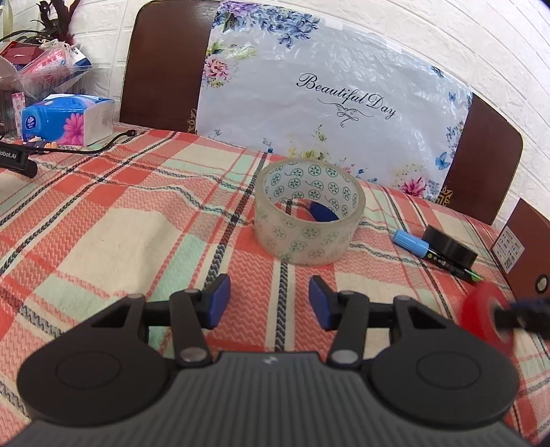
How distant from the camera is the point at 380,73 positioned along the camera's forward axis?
0.328 meters

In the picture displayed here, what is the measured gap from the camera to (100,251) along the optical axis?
0.145m

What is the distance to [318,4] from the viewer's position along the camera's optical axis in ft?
0.978

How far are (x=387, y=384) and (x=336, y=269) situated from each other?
0.497ft

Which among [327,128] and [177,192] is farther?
[327,128]

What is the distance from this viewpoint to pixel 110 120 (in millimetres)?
320

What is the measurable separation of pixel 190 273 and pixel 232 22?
375 millimetres

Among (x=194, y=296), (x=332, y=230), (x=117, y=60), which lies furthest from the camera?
(x=117, y=60)

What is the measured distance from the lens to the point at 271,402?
0.043 meters

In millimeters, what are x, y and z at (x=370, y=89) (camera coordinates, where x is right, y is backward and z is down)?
(162, -344, -208)

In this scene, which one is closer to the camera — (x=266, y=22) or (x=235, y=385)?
(x=235, y=385)

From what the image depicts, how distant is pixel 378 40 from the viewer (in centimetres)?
30.5

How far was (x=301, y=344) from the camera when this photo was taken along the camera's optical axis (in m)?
0.132

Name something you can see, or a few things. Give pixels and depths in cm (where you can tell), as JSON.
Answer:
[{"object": "black tape roll", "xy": [450, 246], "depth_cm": 21.9}, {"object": "bench", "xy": [103, 234], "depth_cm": 15.8}, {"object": "brown box", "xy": [526, 248]}, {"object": "clear patterned tape roll", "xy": [309, 210]}, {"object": "blue-capped marker", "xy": [413, 241], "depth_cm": 23.8}]

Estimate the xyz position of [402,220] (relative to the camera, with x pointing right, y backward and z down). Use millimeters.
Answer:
(172, -296, -1)

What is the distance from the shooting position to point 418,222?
0.305 meters

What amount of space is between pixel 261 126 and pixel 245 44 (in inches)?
5.49

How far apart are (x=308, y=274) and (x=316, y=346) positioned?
6.0cm
